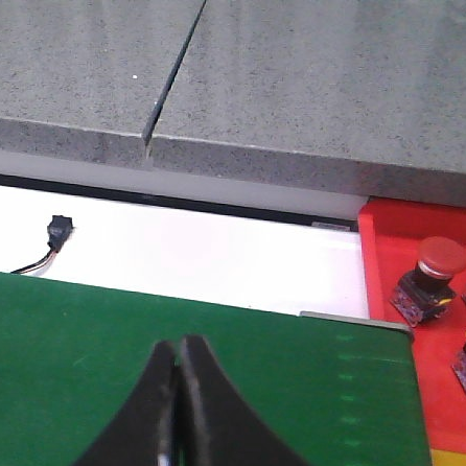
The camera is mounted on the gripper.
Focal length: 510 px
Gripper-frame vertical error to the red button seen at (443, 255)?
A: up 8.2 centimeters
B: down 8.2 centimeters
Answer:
B
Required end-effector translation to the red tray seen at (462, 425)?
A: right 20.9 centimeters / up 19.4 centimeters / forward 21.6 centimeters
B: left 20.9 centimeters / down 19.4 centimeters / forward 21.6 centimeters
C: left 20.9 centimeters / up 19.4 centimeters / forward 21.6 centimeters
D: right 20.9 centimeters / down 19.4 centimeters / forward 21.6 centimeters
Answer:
D
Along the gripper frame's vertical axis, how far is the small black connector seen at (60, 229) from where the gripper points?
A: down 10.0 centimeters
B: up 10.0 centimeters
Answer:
A
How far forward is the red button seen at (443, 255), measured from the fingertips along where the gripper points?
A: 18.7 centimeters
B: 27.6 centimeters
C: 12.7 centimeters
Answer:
B
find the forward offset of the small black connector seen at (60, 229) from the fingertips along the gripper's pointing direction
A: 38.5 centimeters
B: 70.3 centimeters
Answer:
A
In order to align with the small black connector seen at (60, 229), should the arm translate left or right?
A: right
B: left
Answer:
B
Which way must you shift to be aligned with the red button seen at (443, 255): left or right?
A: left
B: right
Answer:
B
